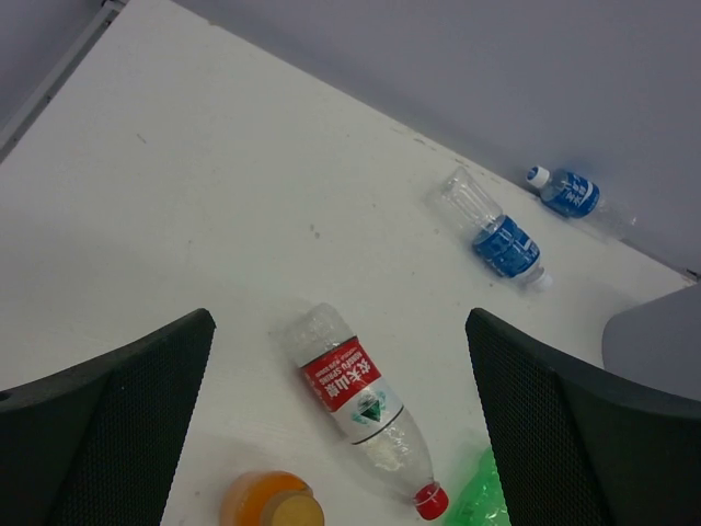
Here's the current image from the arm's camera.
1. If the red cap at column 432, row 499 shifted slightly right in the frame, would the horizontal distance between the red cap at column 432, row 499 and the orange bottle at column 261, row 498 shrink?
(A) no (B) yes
A
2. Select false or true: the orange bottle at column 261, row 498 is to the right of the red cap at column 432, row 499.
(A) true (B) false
B
